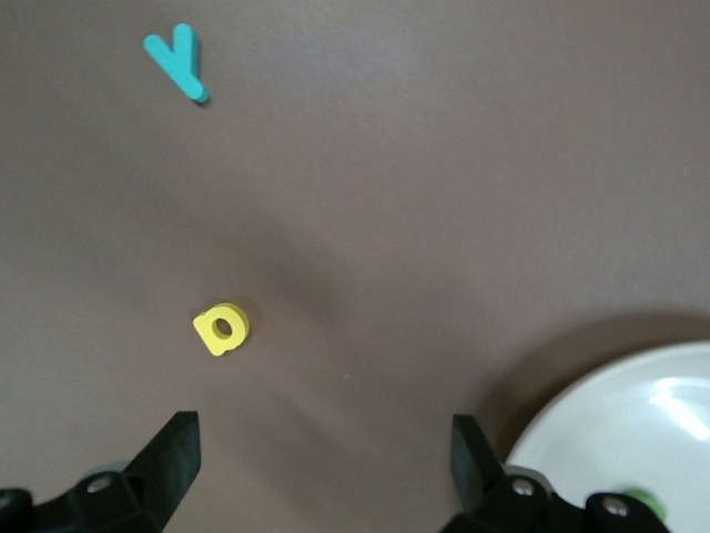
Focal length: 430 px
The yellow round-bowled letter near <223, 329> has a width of 2.8 cm.
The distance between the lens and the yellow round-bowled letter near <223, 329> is 23.1 cm.
